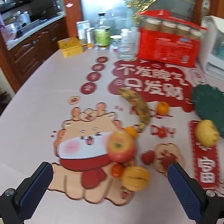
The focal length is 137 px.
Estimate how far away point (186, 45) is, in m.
0.437
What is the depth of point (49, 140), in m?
0.336
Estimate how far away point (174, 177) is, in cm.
9.4
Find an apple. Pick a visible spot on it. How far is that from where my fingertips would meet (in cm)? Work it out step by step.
Where the fingertips would meet: at (108, 160), depth ≈ 13.1 cm
Apple: at (121, 146), depth ≈ 26.5 cm
Ahead = object depth - fingertip depth = 26.5 - 13.1 = 13.4 cm
Right of the fingertips ≈ 2.6 cm
Down from the fingertips ≈ 0.8 cm
Straight-line distance = √(ahead² + right² + down²) = √(13.4² + 2.6² + 0.8²) = 13.7 cm
